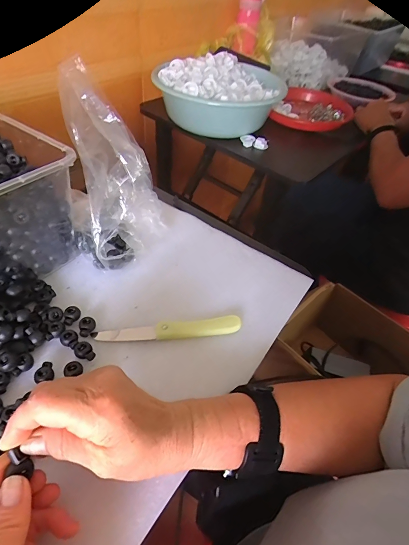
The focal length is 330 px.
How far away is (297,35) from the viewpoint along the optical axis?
1.05m

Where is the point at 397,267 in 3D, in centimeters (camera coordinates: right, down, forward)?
(45.2, -1.2, 77.3)

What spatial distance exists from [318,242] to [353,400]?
27.48 inches

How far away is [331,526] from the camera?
248 millimetres

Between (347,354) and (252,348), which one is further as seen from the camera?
(347,354)

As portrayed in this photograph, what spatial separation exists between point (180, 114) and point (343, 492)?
72.7 centimetres

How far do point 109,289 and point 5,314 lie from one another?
0.11m

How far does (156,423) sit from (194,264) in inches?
9.32

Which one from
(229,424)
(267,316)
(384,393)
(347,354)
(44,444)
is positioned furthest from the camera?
(347,354)

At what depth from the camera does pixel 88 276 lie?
1.398 feet

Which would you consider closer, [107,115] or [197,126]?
[107,115]

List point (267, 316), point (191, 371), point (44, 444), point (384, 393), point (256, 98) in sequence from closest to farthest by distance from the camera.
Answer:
point (44, 444) → point (384, 393) → point (191, 371) → point (267, 316) → point (256, 98)

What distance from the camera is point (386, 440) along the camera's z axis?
0.29 metres

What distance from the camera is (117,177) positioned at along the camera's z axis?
372 millimetres

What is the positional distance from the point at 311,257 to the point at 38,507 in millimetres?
914

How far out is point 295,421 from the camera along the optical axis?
11.44 inches

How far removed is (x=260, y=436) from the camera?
277mm

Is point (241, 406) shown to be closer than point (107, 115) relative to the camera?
Yes

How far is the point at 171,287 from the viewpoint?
1.373 ft

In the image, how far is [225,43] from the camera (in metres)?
0.91

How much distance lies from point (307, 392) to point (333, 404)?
24mm

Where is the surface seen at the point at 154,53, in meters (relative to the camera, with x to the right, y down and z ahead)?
(-0.118, -0.519, 0.783)

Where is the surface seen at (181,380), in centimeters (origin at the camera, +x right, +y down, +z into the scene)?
(-2.4, 11.7, 35.7)
